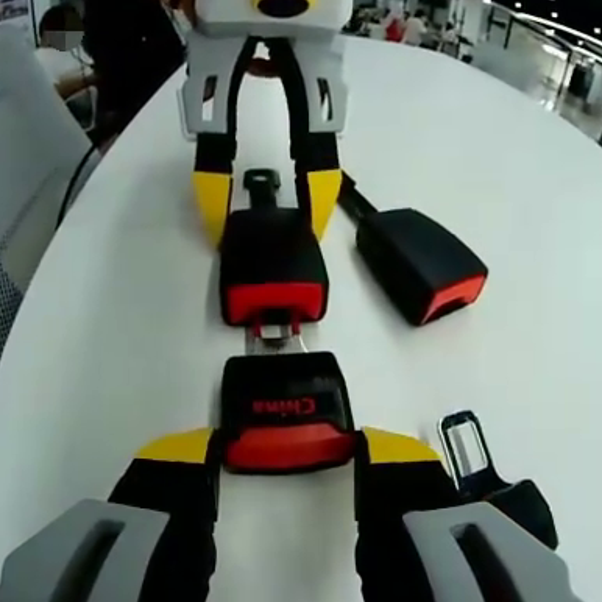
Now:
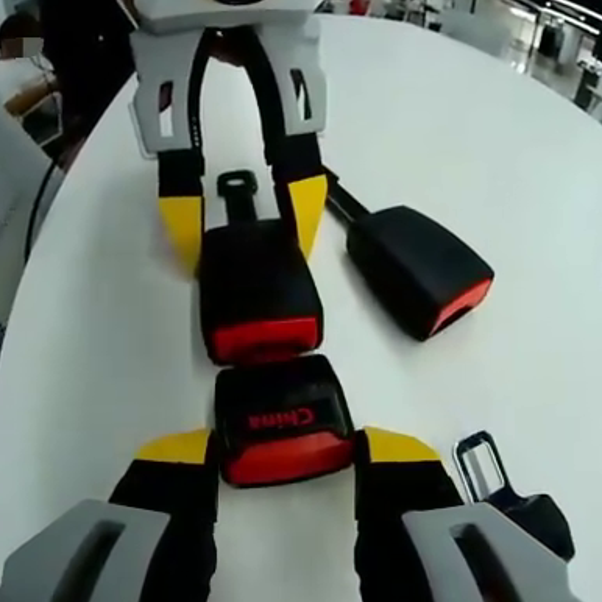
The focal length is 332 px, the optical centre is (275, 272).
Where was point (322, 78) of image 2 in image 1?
[344, 89]
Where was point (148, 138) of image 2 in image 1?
[191, 120]
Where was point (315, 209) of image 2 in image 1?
[329, 198]
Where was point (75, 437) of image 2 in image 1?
[85, 380]
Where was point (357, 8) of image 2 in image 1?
[394, 34]
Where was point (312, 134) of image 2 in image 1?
[332, 134]
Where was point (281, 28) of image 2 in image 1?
[311, 43]
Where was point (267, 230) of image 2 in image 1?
[285, 215]
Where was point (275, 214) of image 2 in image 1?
[293, 204]
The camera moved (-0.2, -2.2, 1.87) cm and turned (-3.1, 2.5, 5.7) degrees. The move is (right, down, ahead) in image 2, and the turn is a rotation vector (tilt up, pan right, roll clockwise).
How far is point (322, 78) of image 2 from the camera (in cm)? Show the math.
Same point in image 1: (344, 89)
Lens distortion: too large to triangulate
Depth: about 15.5 cm
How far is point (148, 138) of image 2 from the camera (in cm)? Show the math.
Same point in image 1: (191, 120)
Lens distortion: too large to triangulate
Depth: about 14.1 cm
